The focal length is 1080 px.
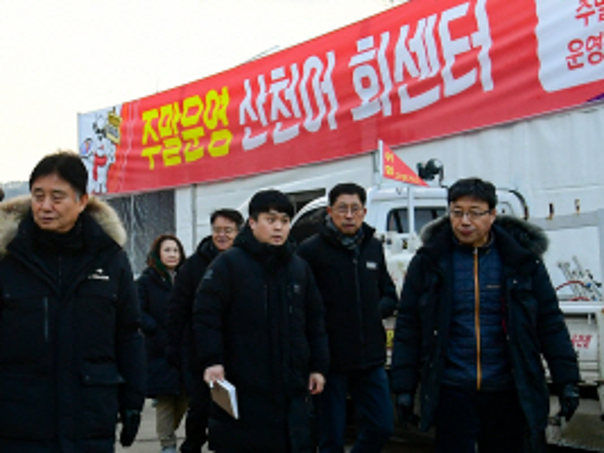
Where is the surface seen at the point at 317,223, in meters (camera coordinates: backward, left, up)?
(-8.19, -0.11, 0.02)

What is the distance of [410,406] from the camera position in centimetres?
540

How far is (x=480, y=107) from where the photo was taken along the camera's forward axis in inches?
526

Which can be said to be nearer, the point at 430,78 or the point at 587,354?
the point at 587,354

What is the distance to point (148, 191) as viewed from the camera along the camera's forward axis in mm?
21741

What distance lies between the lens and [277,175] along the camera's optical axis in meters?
17.6

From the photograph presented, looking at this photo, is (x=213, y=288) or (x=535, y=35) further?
(x=535, y=35)

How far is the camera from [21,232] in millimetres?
4203

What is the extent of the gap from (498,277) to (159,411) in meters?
4.51

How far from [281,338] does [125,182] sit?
17153 mm

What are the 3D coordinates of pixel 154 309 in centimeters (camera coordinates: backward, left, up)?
(-898, 124, -70)

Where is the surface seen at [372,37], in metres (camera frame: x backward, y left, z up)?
(-15.62, -0.96, 2.66)

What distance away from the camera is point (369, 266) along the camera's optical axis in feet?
22.6

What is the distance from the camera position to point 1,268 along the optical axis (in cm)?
419

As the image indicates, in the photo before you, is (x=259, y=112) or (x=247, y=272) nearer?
(x=247, y=272)

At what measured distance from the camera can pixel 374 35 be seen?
15589 millimetres

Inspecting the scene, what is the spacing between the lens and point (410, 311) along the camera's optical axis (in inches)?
216

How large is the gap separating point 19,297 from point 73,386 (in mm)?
409

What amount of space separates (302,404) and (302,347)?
12.4 inches

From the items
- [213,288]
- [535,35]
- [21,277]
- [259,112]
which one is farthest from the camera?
[259,112]

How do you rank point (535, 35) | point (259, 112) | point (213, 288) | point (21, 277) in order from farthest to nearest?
1. point (259, 112)
2. point (535, 35)
3. point (213, 288)
4. point (21, 277)

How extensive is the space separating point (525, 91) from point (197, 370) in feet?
24.8

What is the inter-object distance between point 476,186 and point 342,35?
11.3 meters
